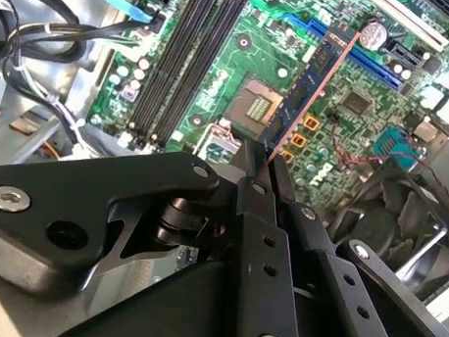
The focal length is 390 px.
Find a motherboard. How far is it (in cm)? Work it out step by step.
Location: (384, 54)
Edges: (141, 4), (440, 100)
Span in pixels = sqrt((440 - 141)**2 + (100 - 4)**2) = 314 px
Real span ~ 24.9 cm
Depth = focal length * real span / span in pixels = 390 * 24.9 / 314 = 30.9 cm
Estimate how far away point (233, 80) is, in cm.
31.2
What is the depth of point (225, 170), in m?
0.130
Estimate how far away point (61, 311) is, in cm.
6.6
